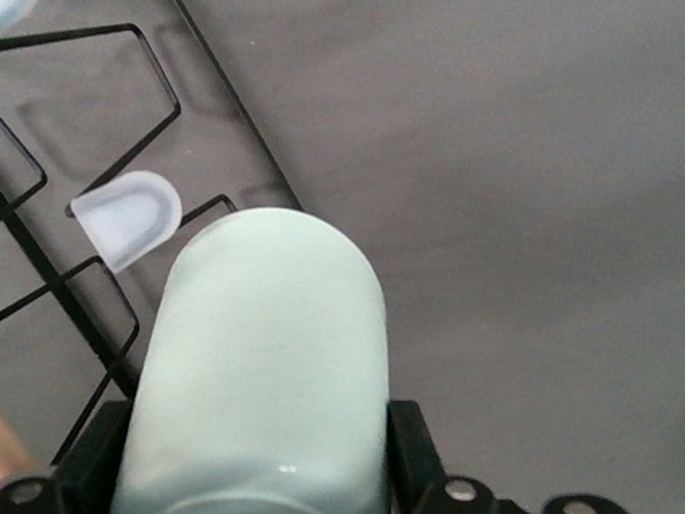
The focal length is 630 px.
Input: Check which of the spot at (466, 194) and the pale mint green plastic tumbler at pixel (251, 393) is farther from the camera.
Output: The spot at (466, 194)
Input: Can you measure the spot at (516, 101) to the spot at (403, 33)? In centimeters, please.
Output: 6.3 centimetres
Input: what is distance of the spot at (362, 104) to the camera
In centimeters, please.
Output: 29.5 centimetres
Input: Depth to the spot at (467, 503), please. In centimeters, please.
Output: 11.3 centimetres
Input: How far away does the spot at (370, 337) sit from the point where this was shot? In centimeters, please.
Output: 16.1 centimetres
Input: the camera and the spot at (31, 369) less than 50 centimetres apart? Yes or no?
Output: Yes
